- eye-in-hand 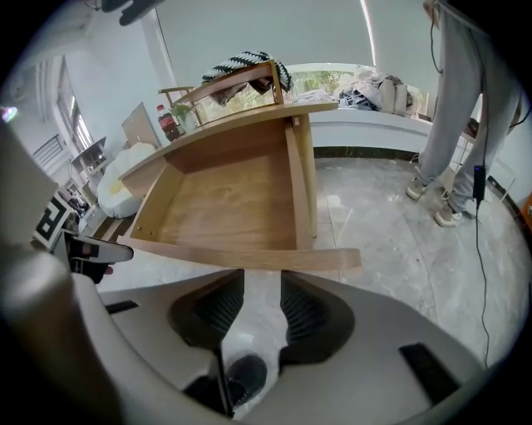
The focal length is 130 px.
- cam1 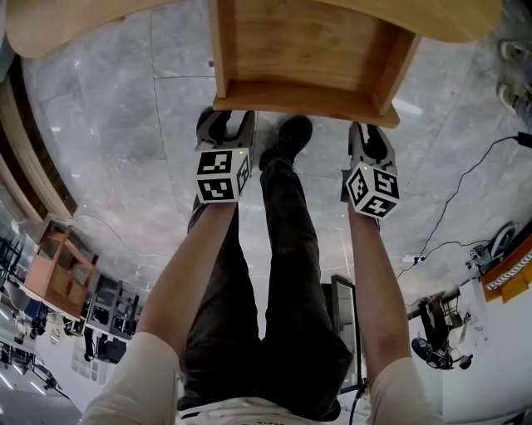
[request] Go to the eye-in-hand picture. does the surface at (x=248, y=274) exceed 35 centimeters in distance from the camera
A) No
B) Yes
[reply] B) Yes
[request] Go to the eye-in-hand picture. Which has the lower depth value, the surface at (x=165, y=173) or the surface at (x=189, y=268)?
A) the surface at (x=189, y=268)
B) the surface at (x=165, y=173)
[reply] B) the surface at (x=165, y=173)
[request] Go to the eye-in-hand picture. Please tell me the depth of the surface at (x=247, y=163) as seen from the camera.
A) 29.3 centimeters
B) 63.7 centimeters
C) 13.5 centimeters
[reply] A) 29.3 centimeters
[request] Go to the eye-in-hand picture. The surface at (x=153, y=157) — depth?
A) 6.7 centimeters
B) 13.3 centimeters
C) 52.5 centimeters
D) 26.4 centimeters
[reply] D) 26.4 centimeters
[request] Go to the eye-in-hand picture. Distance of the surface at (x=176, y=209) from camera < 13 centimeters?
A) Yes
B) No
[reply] B) No
